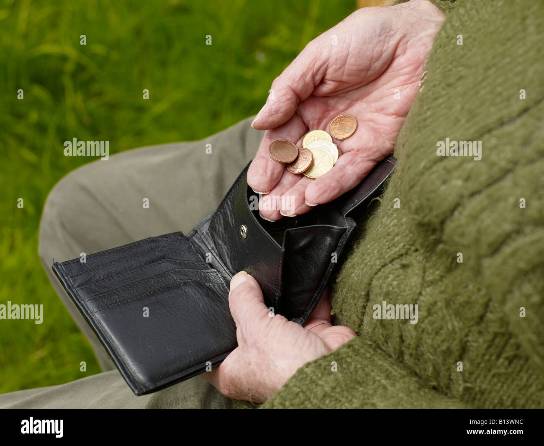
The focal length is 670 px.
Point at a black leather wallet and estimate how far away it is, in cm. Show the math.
Pixel: (197, 274)
Edges: (96, 331), (393, 168)
Span in the image = √((393 - 96)² + (331 - 168)²) = 339 px
Real span ≈ 20.0 cm
Distance from the camera = focal length × real span / span in the image = 670 × 20.0 / 339 = 39.5 cm
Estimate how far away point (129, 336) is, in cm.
38.0
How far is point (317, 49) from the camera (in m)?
0.433
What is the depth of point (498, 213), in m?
0.291
